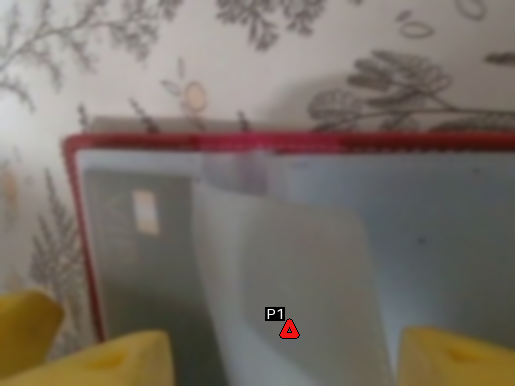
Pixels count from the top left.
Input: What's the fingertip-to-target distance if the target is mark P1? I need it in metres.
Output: 0.006
